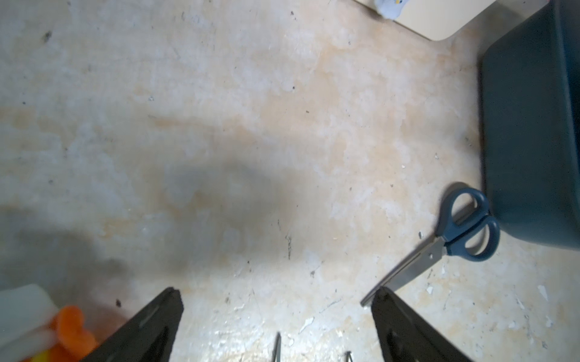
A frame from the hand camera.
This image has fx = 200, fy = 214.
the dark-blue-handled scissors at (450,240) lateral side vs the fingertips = right
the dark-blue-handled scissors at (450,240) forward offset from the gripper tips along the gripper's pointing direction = 3.3 in
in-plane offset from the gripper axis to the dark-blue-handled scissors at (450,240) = 6.2 in to the right / 1.7 in down
